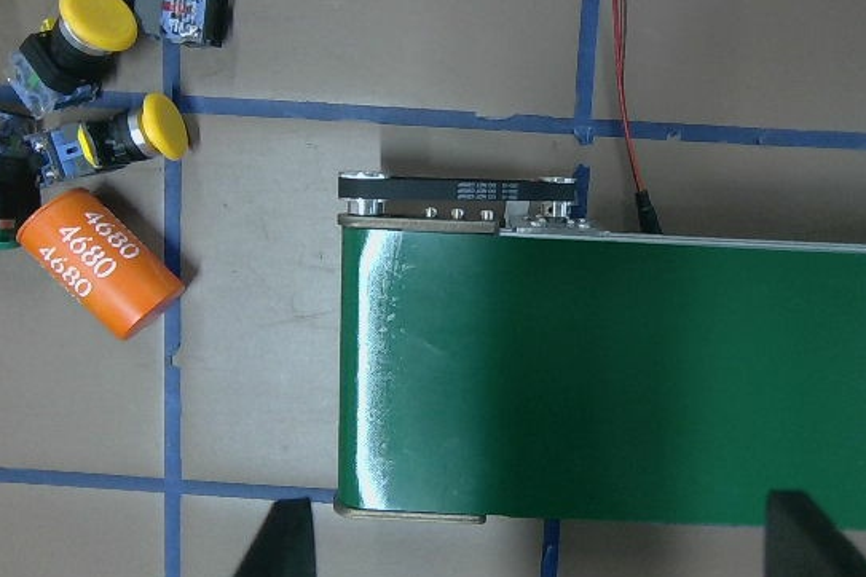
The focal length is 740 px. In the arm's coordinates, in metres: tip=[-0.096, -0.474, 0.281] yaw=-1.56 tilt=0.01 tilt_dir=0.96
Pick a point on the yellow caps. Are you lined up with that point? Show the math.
Yellow caps: at (98, 16)
Where the gripper would land: (508, 314)
Offset right in the picture ≈ -0.205 m
Offset up in the picture ≈ 0.153 m
Picture right, in the arm's axes = (cos(yaw), sin(yaw)) = (cos(-1.56), sin(-1.56)) = (0.011, -1.000)
Picture up, in the arm's axes = (-sin(yaw), cos(yaw)) = (1.000, 0.011)
Move = offset right * picture right + offset up * picture up = -0.205 * (0.011, -1.000) + 0.153 * (1.000, 0.011) = (0.151, 0.207) m
Target = tip + move = (-0.096, -0.474) + (0.151, 0.207) = (0.055, -0.267) m
Distance to move = sqrt(0.151^2 + 0.207^2) = 0.256 m
Lined up (within 0.02 m)? 0.256 >= 0.02, so no
